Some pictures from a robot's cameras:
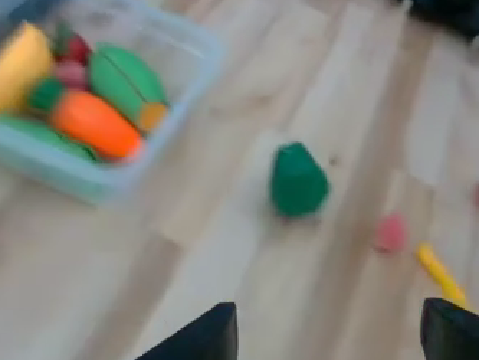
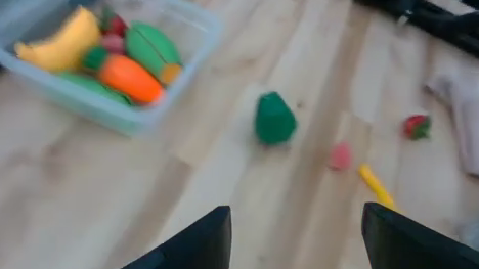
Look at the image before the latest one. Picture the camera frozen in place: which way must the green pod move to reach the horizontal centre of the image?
right
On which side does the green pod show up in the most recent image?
left
